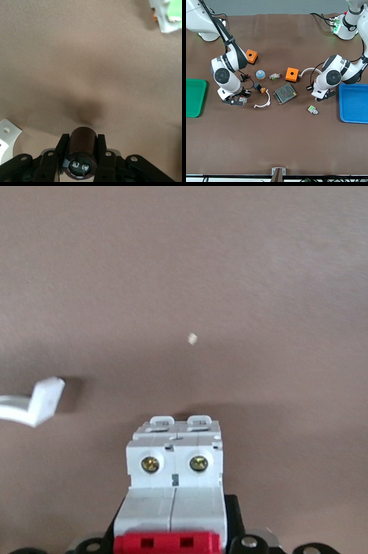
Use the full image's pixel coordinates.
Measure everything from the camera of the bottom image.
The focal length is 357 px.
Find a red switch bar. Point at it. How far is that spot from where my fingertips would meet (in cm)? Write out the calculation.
Where the fingertips would meet: at (179, 514), depth ≈ 16.4 cm
Red switch bar: at (175, 543), depth ≈ 10.6 cm
Ahead = object depth − fingertip depth = 10.6 − 16.4 = -5.8 cm
Right of the fingertips ≈ 0.3 cm
Down from the fingertips ≈ -1.2 cm
Total distance = √(ahead² + right² + down²) = √((-5.8)² + 0.3² + (-1.2)²) = 5.9 cm
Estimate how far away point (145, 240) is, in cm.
17.3
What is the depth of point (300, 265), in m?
0.17
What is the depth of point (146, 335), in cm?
18.2
